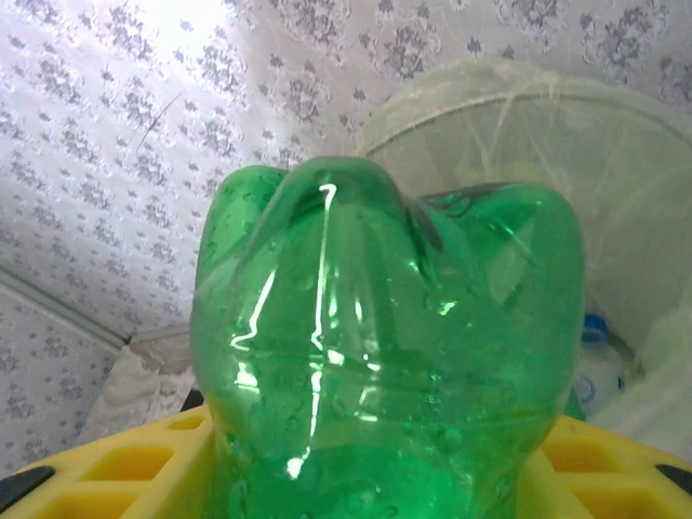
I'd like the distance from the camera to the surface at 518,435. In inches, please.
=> The camera is separated from the surface at 518,435 by 2.4 inches.
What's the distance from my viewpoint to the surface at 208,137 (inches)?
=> The surface at 208,137 appears at a camera distance of 19.2 inches.
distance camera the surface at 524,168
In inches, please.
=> The depth of the surface at 524,168 is 12.8 inches.
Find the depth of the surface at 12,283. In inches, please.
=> From the viewpoint of this photo, the surface at 12,283 is 29.4 inches away.
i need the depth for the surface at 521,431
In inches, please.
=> The surface at 521,431 lies at roughly 2.4 inches from the camera.
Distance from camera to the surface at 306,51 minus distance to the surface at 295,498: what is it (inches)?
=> The range offset of the surface at 306,51 beyond the surface at 295,498 is 13.3 inches.
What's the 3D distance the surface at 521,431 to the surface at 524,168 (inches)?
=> The 3D distance between the surface at 521,431 and the surface at 524,168 comes to 11.9 inches.
